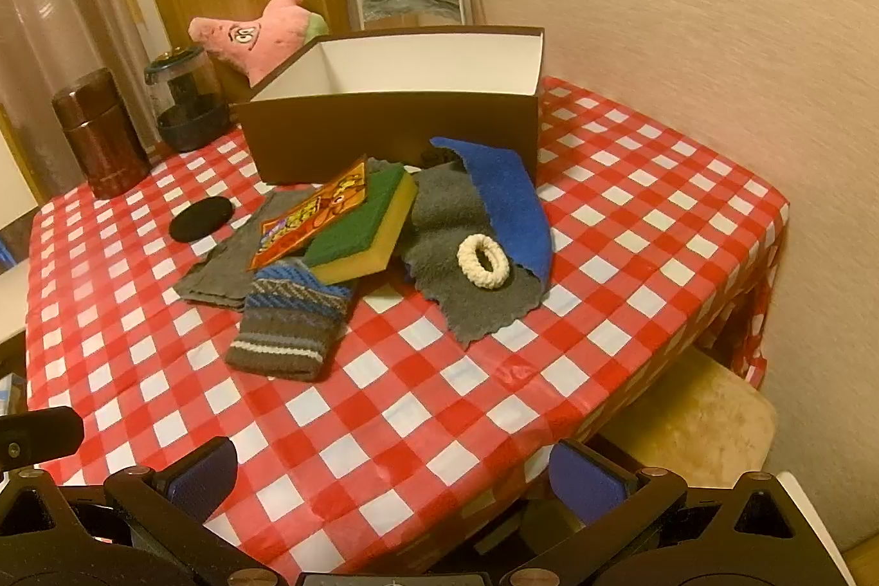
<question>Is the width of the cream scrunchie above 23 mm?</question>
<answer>yep</answer>
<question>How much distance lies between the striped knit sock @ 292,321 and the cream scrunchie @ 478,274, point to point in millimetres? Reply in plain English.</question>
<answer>Straight-line distance, the striped knit sock @ 292,321 to the cream scrunchie @ 478,274: 158 mm.</answer>
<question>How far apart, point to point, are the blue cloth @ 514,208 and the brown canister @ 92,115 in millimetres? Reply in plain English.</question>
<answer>The Euclidean distance from the blue cloth @ 514,208 to the brown canister @ 92,115 measures 600 mm.</answer>
